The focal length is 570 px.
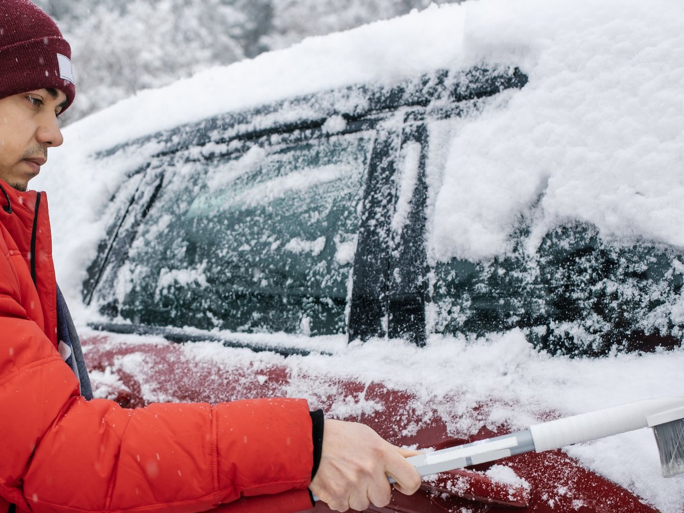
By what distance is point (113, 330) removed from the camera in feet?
7.04

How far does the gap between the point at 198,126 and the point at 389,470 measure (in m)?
1.65

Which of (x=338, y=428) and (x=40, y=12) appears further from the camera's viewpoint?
(x=40, y=12)

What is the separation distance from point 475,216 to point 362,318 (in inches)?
15.0

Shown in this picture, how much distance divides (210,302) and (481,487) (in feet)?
3.57

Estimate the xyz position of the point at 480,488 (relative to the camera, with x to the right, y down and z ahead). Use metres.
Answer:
(0.26, 0.44, 1.07)

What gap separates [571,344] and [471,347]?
220 mm

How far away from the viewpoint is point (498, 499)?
1.05m

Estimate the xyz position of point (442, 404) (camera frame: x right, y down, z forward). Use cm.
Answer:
(22, 32, 122)

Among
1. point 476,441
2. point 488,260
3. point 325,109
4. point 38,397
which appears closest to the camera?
point 38,397

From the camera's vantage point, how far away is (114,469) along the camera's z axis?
0.89 meters

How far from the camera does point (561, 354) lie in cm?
121

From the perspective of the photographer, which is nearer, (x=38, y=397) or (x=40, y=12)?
(x=38, y=397)

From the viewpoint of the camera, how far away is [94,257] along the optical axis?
2465mm

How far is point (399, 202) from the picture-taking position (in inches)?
58.0

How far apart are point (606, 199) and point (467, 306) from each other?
1.27ft

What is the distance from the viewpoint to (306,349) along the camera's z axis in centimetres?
152

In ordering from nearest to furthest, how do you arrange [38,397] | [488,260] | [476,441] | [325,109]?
1. [38,397]
2. [476,441]
3. [488,260]
4. [325,109]

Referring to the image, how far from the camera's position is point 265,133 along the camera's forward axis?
1951 mm

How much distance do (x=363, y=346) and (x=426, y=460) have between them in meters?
0.46

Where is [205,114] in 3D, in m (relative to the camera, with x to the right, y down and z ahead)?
(-0.53, -0.55, 2.22)

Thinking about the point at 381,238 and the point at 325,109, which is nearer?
the point at 381,238

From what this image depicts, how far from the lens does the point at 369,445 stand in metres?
0.97
